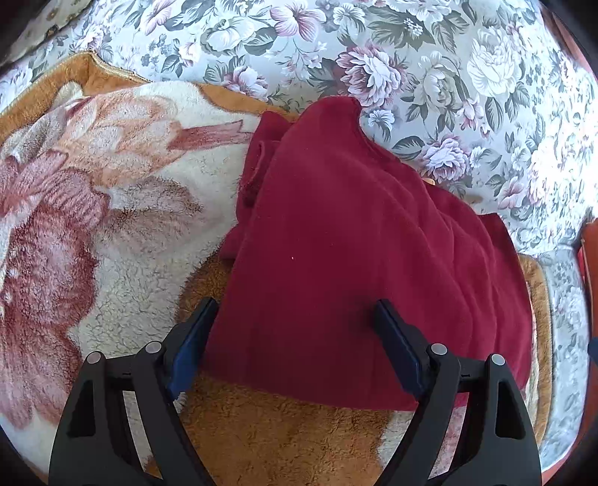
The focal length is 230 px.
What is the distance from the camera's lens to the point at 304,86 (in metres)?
0.22

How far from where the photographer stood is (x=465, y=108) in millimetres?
201

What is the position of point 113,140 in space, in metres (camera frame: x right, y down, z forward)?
(-0.164, -0.094, 0.142)

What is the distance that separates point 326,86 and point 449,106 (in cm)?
16.2

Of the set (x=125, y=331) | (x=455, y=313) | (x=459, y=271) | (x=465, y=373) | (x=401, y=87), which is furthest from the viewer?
(x=401, y=87)

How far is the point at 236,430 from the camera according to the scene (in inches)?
3.48

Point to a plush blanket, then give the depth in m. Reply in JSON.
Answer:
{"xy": [112, 209], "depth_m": 0.117}

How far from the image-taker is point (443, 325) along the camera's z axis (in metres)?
0.12

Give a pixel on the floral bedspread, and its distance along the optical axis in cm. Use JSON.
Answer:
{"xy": [430, 67], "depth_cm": 18.1}

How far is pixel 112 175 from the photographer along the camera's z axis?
12.7cm

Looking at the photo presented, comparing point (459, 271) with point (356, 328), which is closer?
point (356, 328)

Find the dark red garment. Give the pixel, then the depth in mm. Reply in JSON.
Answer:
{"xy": [355, 254], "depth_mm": 121}

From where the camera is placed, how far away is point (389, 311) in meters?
0.10

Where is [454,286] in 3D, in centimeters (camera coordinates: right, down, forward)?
(11.4, 3.0, 13.6)

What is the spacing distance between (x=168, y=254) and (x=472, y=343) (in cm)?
21.9

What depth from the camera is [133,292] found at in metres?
0.10

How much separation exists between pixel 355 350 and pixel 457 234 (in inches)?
6.10

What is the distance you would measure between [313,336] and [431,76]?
305 millimetres

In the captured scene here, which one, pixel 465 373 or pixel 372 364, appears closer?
pixel 465 373

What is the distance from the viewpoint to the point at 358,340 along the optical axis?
0.11 m
